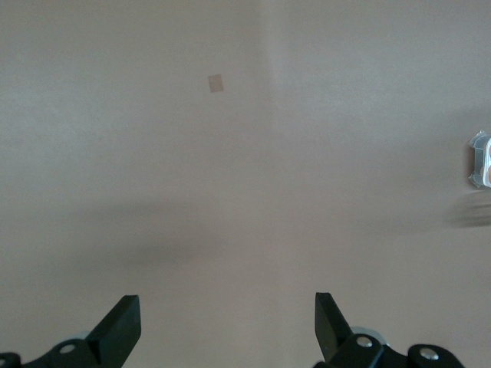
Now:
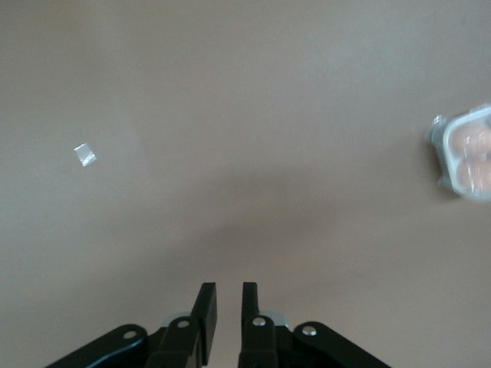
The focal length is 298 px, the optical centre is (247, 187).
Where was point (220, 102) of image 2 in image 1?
[339, 75]
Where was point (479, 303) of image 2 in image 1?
[472, 271]
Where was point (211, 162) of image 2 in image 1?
[318, 119]
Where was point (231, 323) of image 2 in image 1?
[290, 254]
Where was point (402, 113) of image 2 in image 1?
[460, 121]
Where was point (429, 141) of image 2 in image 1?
[472, 146]
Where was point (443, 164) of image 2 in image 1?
[477, 164]
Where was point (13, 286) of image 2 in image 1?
[102, 182]
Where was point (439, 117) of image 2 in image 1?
[482, 132]
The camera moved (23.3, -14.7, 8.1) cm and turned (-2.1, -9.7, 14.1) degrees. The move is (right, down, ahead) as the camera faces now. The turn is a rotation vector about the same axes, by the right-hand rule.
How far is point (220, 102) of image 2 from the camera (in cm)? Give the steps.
Same point in image 1: (339, 75)
Lens distortion: small
Without the rotation = (339, 75) rotated by (2.1, 9.7, -14.1) degrees = (364, 28)
Parallax in x = 364 − 220 = 144 px
Pixels from centre = 364 − 247 = 117 px
Depth = (focal length × move right − pixels from centre × move ahead) ÷ parallax = (298 × 23.3 − 117 × 8.1) ÷ 144 = (6943.4 − 947.7) ÷ 144 = 5995.7 ÷ 144 = 41.6 cm
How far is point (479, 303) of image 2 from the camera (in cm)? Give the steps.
Same point in image 1: (472, 271)
Lens distortion: small
Without the rotation = (472, 271) rotated by (2.1, 9.7, -14.1) degrees = (577, 199)
Parallax in y = 199 − 303 = -104 px
Pixels from centre = 199 − 187 = 12 px
Depth = (focal length × move down − pixels from centre × move ahead) ÷ parallax = (298 × (-14.7) − 12 × 8.1) ÷ (-104) = (-4380.6 − 97.2) ÷ (-104) = -4477.8 ÷ (-104) = 43.1 cm
